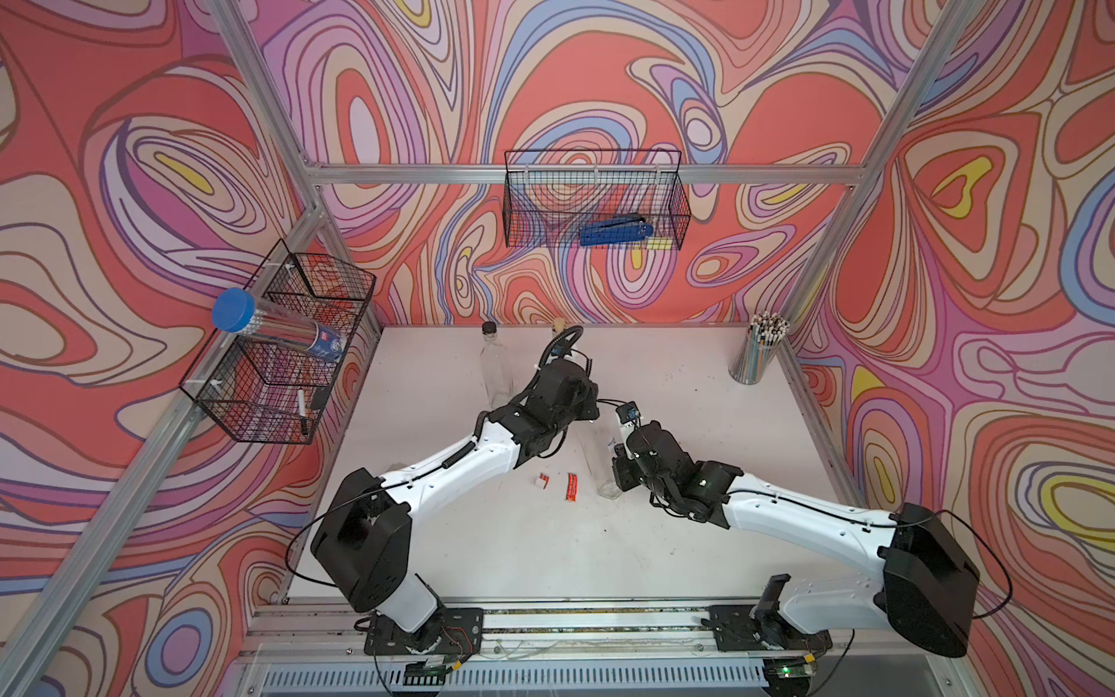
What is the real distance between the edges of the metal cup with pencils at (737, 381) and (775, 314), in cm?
19.6
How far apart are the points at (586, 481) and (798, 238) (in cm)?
79.3
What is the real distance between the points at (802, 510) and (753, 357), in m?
0.590
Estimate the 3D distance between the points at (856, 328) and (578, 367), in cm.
70.8
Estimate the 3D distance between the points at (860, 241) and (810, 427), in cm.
44.4
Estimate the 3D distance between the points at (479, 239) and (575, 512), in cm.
68.3
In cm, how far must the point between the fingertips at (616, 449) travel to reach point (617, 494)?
11.2
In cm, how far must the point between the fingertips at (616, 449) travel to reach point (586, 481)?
13.7
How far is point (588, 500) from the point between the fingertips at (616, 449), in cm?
14.8
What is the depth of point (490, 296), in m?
1.189
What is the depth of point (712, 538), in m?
0.859
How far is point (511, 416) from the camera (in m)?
0.609
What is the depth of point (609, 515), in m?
0.888
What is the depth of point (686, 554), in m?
0.837
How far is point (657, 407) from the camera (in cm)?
105.6
